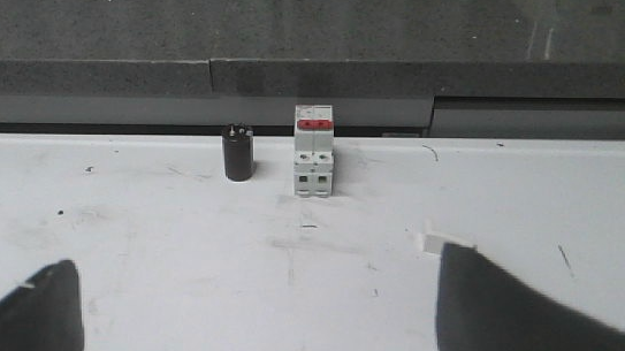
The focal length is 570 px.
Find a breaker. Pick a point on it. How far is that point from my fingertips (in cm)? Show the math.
Where the fingertips would meet: pixel (267, 301), depth ≈ 11.7 cm
Breaker: pixel (314, 119), depth ≈ 52.8 cm
Forward = object depth − fingertip depth = 52.8 − 11.7 = 41.1 cm
Right of the fingertips ≈ 5.5 cm
Down from the fingertips ≈ -5.7 cm
Distance = √(forward² + right² + down²) = √(41.1² + 5.5² + (-5.7)²) = 41.9 cm
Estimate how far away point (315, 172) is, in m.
0.525
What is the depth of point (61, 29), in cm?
62.8
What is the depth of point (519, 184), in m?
0.543
